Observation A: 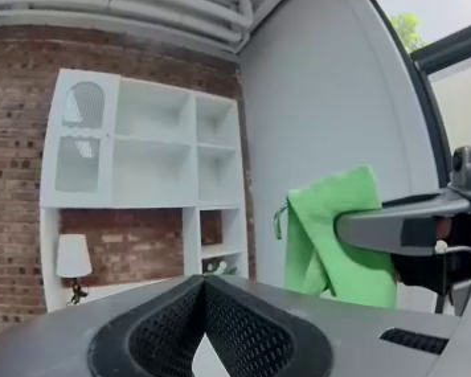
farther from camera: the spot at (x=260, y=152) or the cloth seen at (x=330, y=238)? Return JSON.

{"estimate": "spot at (x=260, y=152)"}

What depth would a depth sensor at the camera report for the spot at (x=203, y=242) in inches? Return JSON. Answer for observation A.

{"estimate_in": 51.9}

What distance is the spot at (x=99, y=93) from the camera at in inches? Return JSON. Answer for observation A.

{"estimate_in": 29.1}

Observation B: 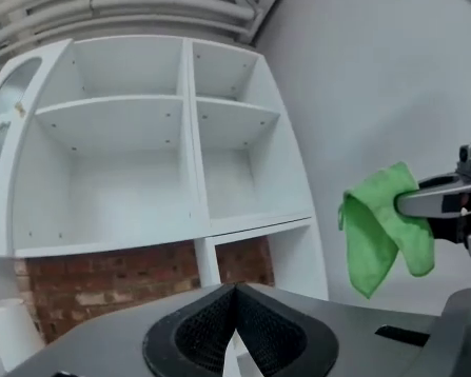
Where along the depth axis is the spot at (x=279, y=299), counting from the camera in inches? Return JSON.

{"estimate_in": 3.0}

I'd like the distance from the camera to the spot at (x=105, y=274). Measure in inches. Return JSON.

{"estimate_in": 16.0}

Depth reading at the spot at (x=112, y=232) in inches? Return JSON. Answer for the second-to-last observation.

{"estimate_in": 39.4}

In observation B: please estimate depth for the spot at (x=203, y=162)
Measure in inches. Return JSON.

{"estimate_in": 23.3}

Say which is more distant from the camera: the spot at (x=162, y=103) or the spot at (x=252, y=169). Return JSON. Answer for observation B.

{"estimate": "spot at (x=252, y=169)"}

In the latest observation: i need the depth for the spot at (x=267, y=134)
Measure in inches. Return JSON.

{"estimate_in": 21.5}

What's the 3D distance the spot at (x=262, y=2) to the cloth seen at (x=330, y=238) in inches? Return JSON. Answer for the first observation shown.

{"estimate_in": 70.0}

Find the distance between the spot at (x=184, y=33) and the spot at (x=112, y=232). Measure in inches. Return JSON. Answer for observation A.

{"estimate_in": 58.5}

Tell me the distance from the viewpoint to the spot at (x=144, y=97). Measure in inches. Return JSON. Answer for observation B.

{"estimate_in": 12.6}

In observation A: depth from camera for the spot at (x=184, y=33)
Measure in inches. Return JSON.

{"estimate_in": 48.3}

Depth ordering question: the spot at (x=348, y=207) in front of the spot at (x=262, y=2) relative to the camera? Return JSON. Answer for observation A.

{"estimate": true}

